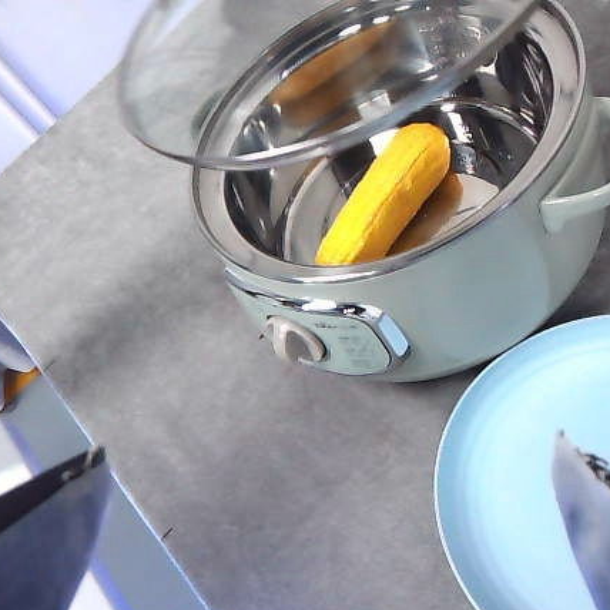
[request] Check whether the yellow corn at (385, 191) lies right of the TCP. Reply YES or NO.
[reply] YES
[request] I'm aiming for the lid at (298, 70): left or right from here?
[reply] left
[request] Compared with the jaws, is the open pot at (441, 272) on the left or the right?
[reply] right
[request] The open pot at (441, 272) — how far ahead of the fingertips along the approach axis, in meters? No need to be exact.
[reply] 0.19
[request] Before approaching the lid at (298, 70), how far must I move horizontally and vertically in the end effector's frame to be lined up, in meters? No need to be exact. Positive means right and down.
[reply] (-0.03, -0.08)
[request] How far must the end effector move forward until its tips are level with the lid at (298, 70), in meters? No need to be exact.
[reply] 0.36
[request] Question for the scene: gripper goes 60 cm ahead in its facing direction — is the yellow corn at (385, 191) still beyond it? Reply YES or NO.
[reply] NO
